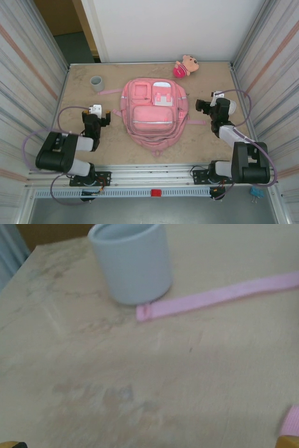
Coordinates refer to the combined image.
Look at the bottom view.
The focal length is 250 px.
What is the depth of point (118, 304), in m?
0.273
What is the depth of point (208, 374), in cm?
19.2
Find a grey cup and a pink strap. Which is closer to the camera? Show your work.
Grey cup: at (132, 255), depth ≈ 22.2 cm
Pink strap: at (237, 292), depth ≈ 24.7 cm
Compare the depths: 22.2 < 24.7
Answer: grey cup
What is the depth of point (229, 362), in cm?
19.6
